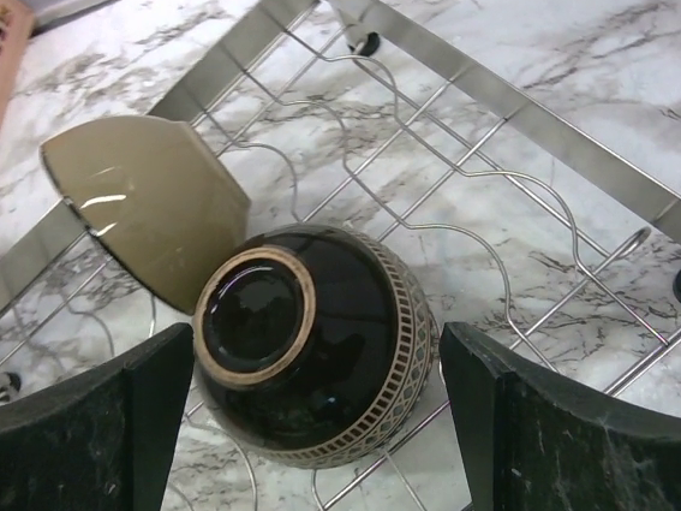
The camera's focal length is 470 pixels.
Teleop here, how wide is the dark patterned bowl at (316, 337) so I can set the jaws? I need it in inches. 3.7 inches
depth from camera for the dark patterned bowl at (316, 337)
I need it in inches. 6.6 inches
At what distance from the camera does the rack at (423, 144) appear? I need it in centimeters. 29.9 centimeters
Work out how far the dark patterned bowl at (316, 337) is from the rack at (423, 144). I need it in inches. 7.0 inches
